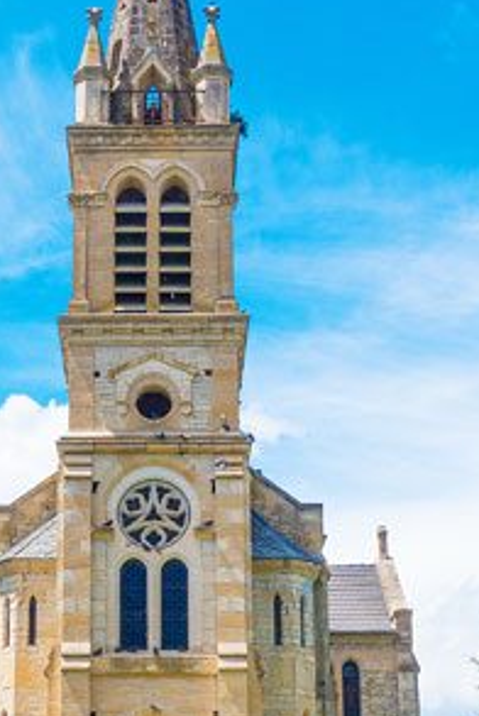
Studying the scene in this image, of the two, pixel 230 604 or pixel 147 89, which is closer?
pixel 230 604

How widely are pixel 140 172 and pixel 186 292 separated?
3.18 metres

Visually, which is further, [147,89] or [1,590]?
[147,89]

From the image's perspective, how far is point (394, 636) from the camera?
36.3 m

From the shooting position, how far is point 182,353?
3029 centimetres

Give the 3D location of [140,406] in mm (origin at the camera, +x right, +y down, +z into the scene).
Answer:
(-2255, 1117, 30287)

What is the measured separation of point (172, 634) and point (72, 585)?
2.37 metres

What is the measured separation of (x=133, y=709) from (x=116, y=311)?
9178 millimetres

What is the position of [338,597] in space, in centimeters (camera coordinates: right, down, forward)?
(290, 698, 3855)

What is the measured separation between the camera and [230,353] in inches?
1191

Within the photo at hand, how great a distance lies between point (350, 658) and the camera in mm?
36306

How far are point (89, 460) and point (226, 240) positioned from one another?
647 cm

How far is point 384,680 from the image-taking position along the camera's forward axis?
118 feet

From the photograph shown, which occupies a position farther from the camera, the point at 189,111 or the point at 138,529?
the point at 189,111

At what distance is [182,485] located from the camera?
94.4ft

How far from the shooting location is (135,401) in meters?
30.0

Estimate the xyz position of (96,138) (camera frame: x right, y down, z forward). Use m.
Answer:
(-3.42, -5.16, 32.36)

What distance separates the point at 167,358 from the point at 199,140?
563 centimetres

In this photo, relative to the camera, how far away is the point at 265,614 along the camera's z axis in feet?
95.1

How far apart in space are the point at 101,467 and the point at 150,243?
19.1 ft

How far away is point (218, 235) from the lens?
104ft
